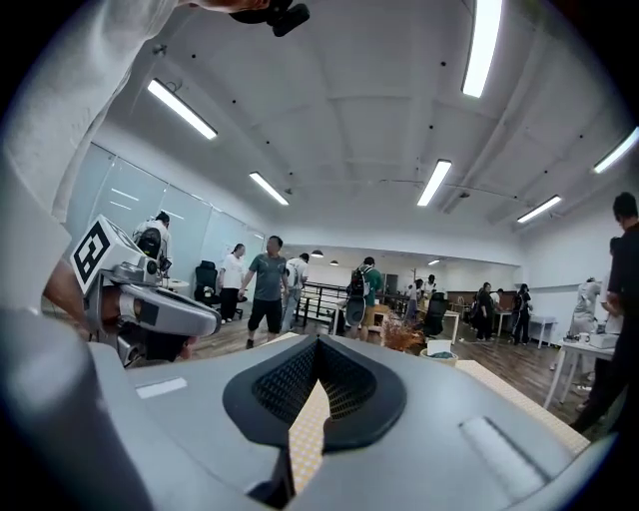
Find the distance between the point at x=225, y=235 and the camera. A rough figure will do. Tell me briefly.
Maybe 3.2m.
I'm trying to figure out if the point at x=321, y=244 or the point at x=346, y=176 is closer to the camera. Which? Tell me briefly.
The nearer one is the point at x=346, y=176.
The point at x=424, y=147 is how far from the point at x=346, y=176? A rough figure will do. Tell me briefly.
I get 1.8m.
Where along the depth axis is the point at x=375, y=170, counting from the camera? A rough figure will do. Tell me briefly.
About 2.9m from the camera.
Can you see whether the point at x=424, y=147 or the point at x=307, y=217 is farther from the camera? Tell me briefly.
The point at x=307, y=217.
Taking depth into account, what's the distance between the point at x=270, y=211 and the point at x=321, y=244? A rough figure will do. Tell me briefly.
I get 2.1m.
